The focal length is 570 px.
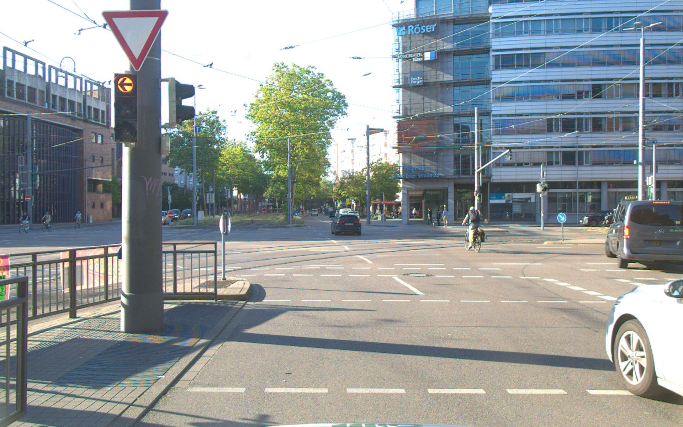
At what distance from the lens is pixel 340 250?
22.9 metres

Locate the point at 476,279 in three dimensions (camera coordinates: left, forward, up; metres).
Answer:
(-2.98, 13.29, -1.53)

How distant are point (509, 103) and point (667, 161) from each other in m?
16.9

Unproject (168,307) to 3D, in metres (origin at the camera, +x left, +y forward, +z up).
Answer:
(2.83, 9.11, -1.48)

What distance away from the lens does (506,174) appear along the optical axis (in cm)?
6027

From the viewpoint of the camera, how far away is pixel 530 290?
11.8 meters

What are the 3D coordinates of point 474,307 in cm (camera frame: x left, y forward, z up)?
(-209, 941, -152)

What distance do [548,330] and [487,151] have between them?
2289 inches

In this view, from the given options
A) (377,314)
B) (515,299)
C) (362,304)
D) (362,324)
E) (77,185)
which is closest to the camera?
(362,324)

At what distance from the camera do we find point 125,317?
7249mm

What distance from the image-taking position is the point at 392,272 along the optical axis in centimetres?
1468

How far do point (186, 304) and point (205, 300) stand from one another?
49 cm

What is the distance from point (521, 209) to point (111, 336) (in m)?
59.2

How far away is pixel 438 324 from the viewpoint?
796cm

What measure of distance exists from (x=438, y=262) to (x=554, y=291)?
612cm

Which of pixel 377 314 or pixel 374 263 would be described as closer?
pixel 377 314

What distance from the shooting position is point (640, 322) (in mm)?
5043

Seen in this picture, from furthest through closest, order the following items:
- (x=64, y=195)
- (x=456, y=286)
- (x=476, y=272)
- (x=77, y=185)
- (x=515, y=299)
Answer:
(x=77, y=185) > (x=64, y=195) > (x=476, y=272) > (x=456, y=286) > (x=515, y=299)

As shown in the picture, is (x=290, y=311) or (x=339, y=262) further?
(x=339, y=262)

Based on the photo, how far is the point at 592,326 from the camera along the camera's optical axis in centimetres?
787

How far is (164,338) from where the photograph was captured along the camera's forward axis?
6.98m

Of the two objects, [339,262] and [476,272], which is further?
[339,262]

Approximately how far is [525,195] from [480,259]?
4639 cm
